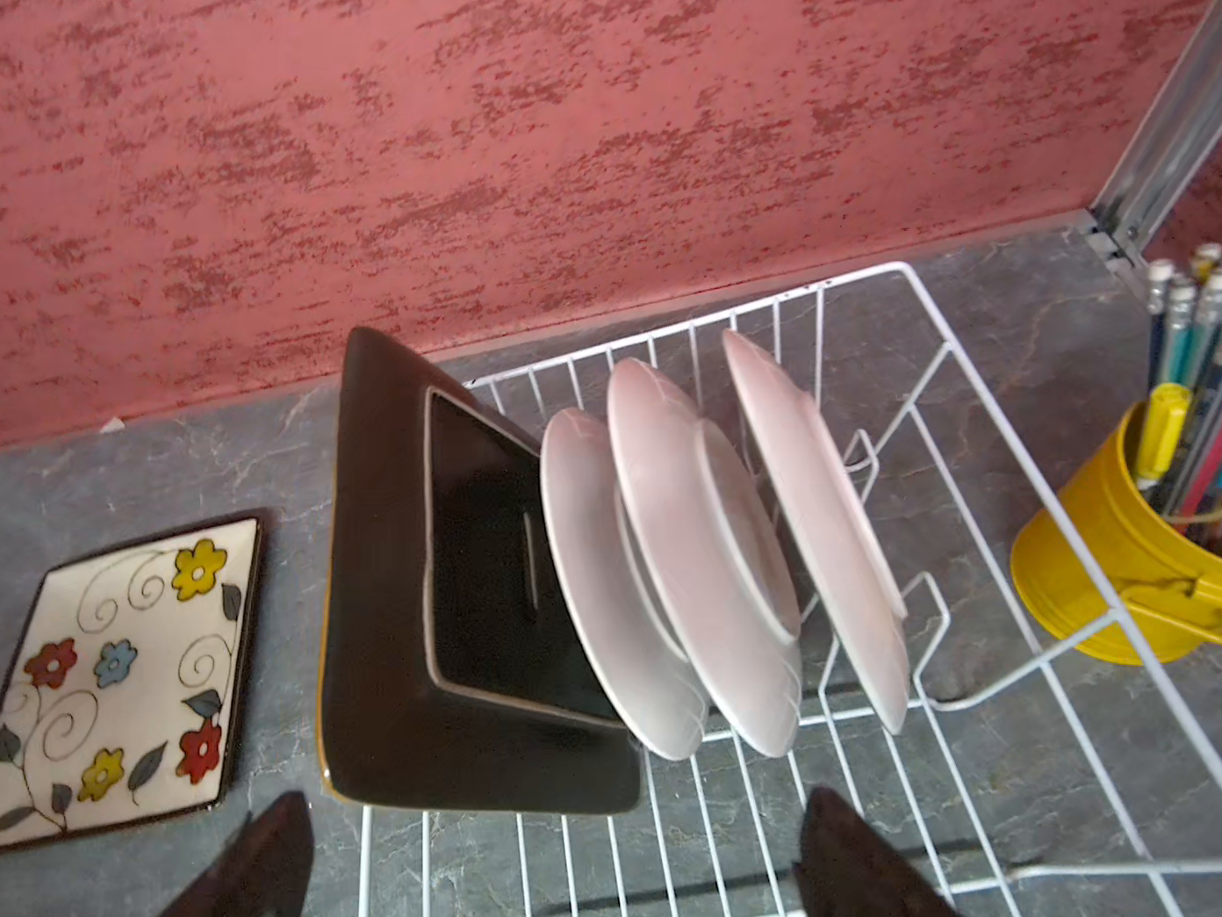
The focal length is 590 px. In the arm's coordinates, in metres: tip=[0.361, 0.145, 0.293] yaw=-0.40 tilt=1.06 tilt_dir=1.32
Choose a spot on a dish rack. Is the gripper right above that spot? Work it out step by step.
Dish rack: at (547, 911)
Going straight down, the gripper lands at: (669, 882)
Gap right in the image: about -0.070 m
Gap up in the image: about -0.012 m
Image right, in the arm's axes = (cos(yaw), sin(yaw)) = (cos(-0.40), sin(-0.40)) = (0.921, -0.389)
Image up, in the arm's axes = (-sin(yaw), cos(yaw)) = (0.389, 0.921)
Move = gap right * image right + gap up * image up = -0.070 * (0.921, -0.389) + (-0.012) * (0.389, 0.921) = (-0.069, 0.016) m
New position = tip + move = (0.361, 0.145) + (-0.069, 0.016) = (0.292, 0.161) m
Distance to move = sqrt((-0.069)^2 + 0.016^2) = 0.071 m
Lined up (within 0.02 m)? 0.071 >= 0.02, so no
